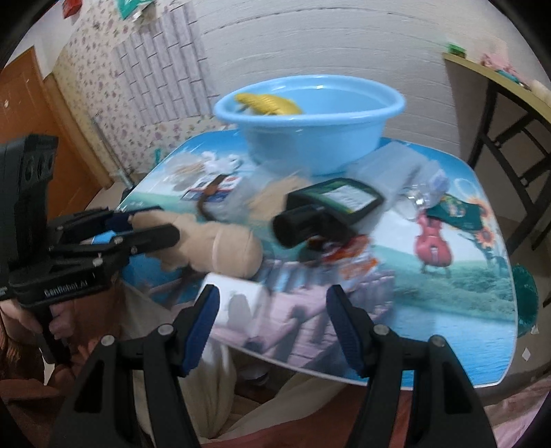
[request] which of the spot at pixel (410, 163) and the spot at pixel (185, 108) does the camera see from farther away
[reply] the spot at pixel (185, 108)
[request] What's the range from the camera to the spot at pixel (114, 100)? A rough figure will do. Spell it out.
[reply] eighty-six centimetres
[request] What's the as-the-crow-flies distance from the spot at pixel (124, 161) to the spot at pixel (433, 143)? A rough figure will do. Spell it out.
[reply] two hundred four centimetres
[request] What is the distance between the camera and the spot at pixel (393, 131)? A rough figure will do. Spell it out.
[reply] sixty-five centimetres
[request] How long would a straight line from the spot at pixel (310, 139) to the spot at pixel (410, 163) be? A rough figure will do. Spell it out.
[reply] thirteen centimetres
